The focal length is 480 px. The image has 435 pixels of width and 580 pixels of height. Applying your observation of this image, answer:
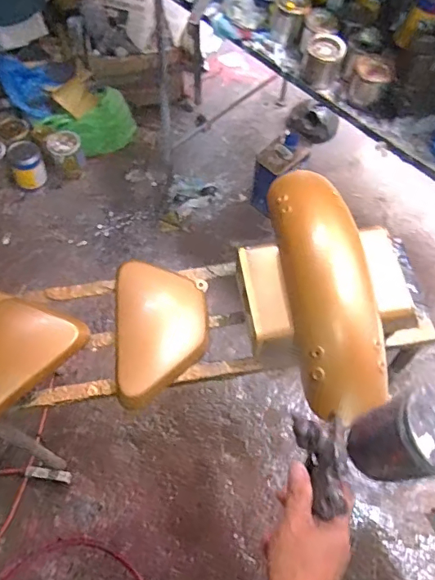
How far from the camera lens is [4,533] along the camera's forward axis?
46.30 inches

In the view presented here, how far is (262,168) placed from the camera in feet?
4.602

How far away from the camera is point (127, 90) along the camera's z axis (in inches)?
66.11

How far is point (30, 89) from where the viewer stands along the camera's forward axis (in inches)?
62.36

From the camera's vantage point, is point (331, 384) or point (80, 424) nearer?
point (331, 384)

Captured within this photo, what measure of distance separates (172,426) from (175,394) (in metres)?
0.084

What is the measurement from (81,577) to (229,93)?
5.436ft

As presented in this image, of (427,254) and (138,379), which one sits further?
(427,254)

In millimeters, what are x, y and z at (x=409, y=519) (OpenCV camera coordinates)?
(469, 560, 1184)

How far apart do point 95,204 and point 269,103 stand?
0.734 meters

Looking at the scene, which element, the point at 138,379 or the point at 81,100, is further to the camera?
the point at 81,100

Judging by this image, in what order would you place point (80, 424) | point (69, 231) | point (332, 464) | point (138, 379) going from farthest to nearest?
point (69, 231), point (80, 424), point (138, 379), point (332, 464)

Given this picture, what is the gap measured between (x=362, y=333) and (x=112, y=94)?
1243 millimetres

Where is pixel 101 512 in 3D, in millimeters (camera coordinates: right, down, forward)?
(-295, 566, 1231)

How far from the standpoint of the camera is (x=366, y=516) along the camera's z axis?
119.2 centimetres

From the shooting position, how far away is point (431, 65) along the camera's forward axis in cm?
95.0

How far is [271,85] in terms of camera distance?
174.5 centimetres

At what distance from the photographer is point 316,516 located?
0.442 metres

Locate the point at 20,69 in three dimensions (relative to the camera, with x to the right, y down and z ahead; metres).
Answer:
(-0.637, -0.709, 1.551)

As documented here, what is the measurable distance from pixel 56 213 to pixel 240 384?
2.723ft

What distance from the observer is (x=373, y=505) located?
1.197 metres

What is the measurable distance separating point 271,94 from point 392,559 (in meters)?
1.501

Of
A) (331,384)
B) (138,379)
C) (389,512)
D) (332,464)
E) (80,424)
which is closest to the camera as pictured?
(332,464)
